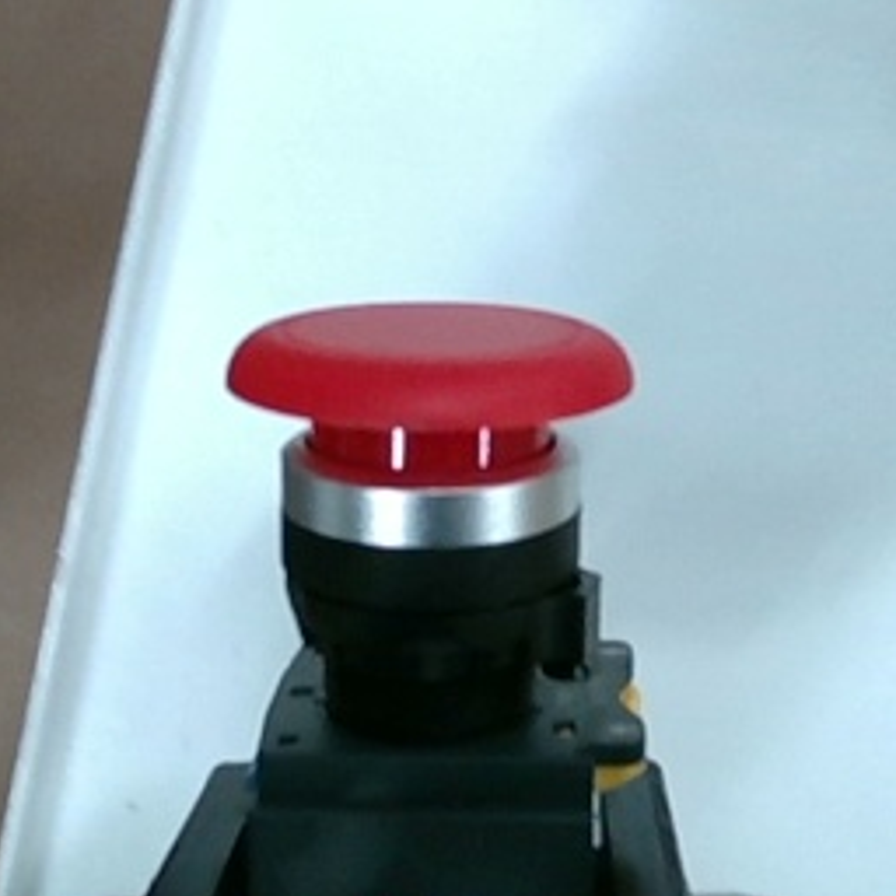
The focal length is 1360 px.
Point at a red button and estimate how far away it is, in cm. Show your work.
Location: (418, 393)
Edge pixels: (236, 393), (624, 393)
Span in pixels = 624 - 236 = 388 px
Actual span ≈ 3.8 cm
Distance from the camera = focal length × actual span / span in pixels = 1360 × 3.8 / 388 = 13.3 cm
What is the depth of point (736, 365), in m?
0.20
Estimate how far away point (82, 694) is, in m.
0.20
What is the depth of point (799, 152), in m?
0.19
